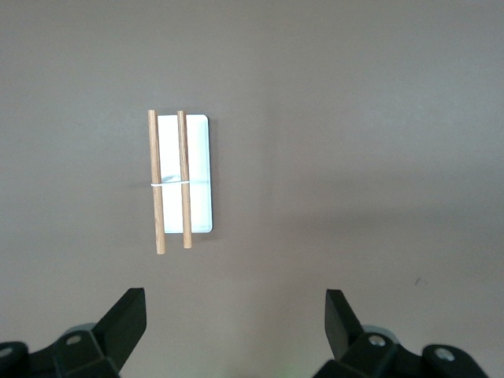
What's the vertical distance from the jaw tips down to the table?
47 centimetres
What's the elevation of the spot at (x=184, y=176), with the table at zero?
7 centimetres
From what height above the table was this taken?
63 centimetres
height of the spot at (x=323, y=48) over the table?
0 centimetres
